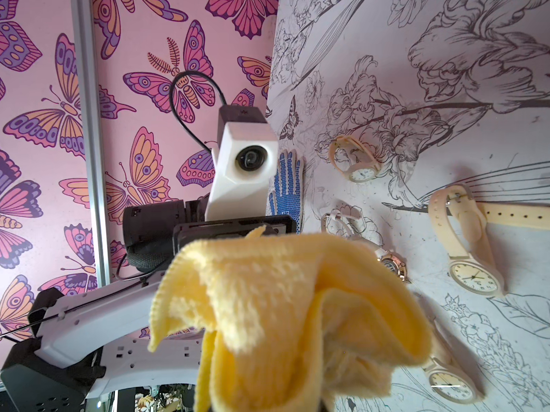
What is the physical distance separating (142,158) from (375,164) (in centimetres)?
54.9

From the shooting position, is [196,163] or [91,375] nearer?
[91,375]

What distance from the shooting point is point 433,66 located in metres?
0.223

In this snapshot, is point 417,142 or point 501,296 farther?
point 417,142

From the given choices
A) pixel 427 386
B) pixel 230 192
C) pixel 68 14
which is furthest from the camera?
pixel 68 14

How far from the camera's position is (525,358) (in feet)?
0.566

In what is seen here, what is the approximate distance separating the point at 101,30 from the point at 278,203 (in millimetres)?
504

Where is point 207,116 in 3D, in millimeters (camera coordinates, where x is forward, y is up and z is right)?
(603, 220, -181)

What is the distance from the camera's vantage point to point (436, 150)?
0.728ft

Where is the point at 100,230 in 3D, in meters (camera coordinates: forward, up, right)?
(0.565, -0.057, -0.440)

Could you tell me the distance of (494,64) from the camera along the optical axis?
0.602 ft

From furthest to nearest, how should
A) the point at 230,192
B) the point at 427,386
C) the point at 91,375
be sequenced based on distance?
the point at 91,375 → the point at 427,386 → the point at 230,192

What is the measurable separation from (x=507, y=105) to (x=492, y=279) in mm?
120

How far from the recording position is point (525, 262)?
0.171 meters

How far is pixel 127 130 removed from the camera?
1.772 ft

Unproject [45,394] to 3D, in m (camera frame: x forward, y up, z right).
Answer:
(0.255, -0.199, -0.260)

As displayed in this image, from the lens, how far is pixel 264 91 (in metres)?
0.644

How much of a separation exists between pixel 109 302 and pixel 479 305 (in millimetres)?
358

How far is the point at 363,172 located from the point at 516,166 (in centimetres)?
12.4

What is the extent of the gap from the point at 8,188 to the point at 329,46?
718 mm

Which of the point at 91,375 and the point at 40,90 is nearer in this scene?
the point at 91,375

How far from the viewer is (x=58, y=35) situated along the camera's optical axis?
441 millimetres

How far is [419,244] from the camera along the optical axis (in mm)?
238
